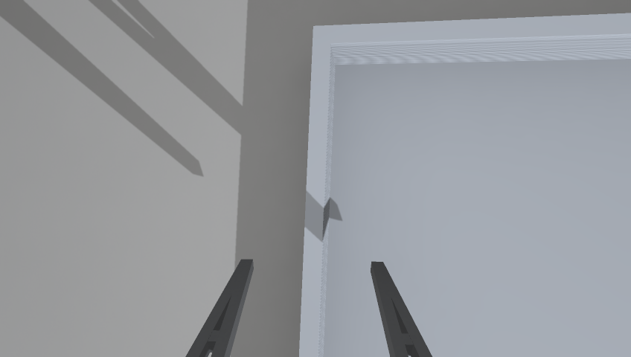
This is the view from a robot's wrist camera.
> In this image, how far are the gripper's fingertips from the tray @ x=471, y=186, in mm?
approximately 63 mm
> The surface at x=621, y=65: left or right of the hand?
right
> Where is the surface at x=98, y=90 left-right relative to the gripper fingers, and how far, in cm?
9.6 cm left
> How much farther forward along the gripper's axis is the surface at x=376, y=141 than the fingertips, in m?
approximately 0.029 m
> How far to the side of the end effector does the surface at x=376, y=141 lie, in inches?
0.9 in right
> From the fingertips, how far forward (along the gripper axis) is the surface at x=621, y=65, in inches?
approximately 1.1 in
